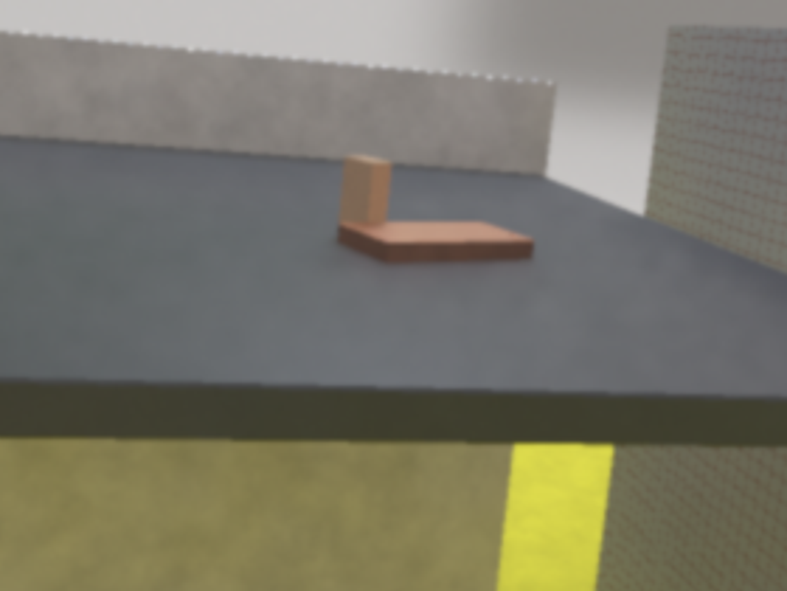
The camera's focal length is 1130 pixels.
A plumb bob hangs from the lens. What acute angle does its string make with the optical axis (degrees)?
About 77 degrees.
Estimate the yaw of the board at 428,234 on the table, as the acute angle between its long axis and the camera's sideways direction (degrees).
About 32 degrees.
